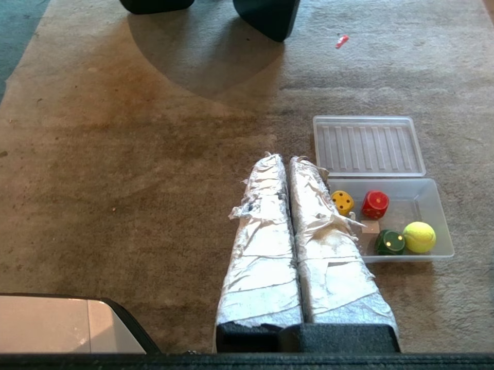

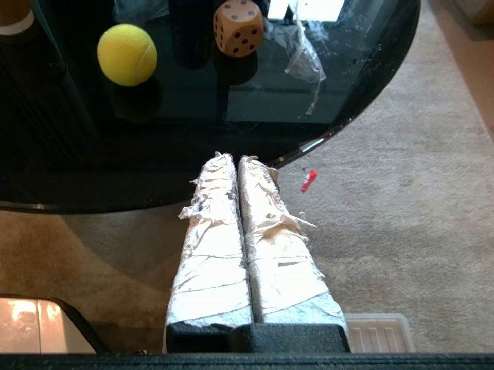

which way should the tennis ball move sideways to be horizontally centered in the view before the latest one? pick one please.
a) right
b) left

b) left

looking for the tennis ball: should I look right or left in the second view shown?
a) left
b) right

a) left

